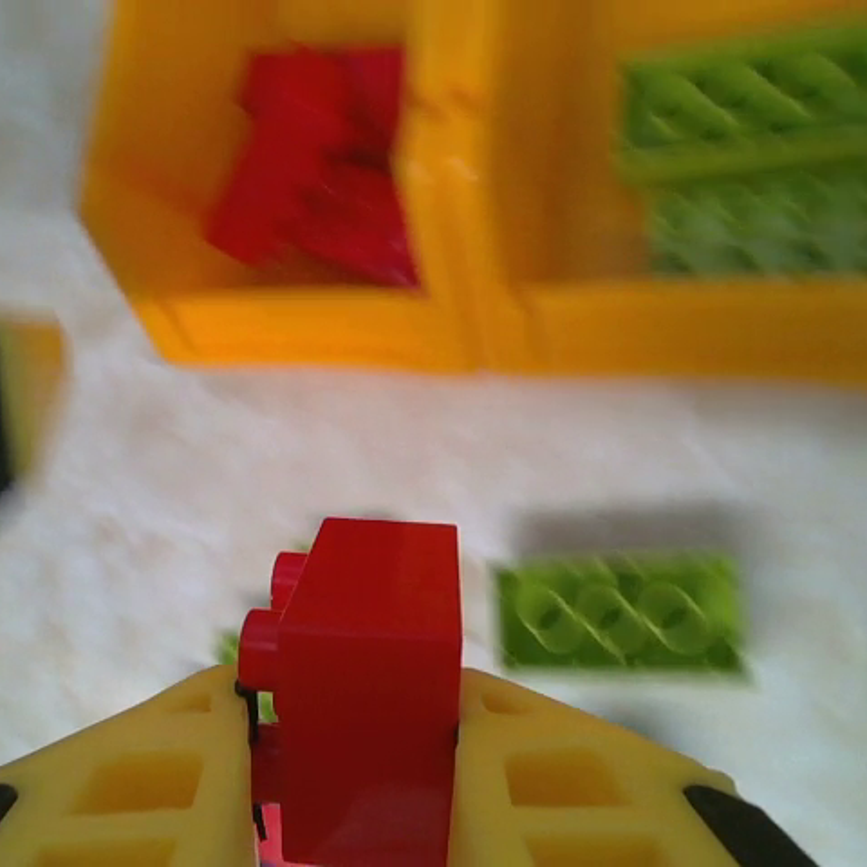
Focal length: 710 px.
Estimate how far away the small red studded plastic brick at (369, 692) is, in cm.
7.7
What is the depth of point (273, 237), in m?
0.246
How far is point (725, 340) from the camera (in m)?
0.169
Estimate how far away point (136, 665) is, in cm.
28.9
